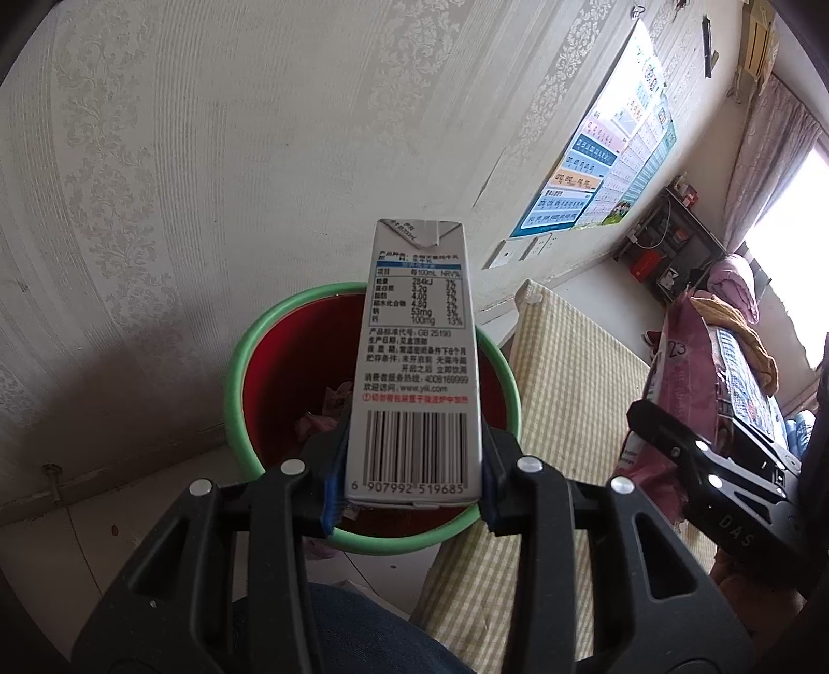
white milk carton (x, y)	415,363
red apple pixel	Red apple not visible
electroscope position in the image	Not found
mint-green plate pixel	Not in the image
